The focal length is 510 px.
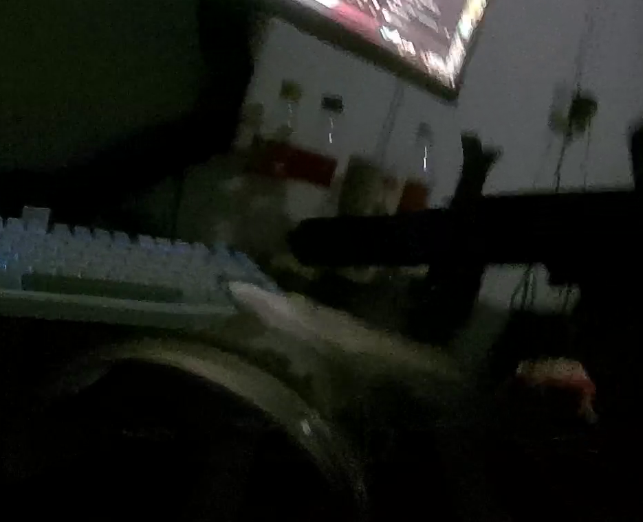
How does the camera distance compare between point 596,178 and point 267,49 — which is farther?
point 596,178

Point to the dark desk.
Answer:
[7, 352]

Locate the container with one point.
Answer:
[243,385]

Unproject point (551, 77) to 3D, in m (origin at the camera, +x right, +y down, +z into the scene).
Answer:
(0.502, -0.412, 1.006)

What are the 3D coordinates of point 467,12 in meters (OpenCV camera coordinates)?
(0.157, -0.276, 0.503)

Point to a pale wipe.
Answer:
(269, 299)

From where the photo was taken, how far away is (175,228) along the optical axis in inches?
25.25

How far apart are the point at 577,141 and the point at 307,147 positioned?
0.81 m

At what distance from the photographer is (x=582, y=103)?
1107 millimetres

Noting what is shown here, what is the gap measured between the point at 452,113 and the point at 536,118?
0.28 m

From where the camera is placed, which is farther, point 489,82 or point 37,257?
point 489,82

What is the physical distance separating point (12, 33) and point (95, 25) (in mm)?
95

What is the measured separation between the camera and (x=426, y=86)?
50.4 centimetres

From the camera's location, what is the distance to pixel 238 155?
0.67 metres

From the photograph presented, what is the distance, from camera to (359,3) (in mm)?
420

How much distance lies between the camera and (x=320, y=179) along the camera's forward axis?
688 mm

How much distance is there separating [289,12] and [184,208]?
1.076 feet

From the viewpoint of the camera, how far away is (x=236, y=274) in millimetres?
465

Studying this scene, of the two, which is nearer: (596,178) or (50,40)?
(50,40)

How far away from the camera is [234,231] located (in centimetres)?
70.1

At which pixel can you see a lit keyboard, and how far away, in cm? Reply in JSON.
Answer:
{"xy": [78, 269], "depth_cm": 34.7}
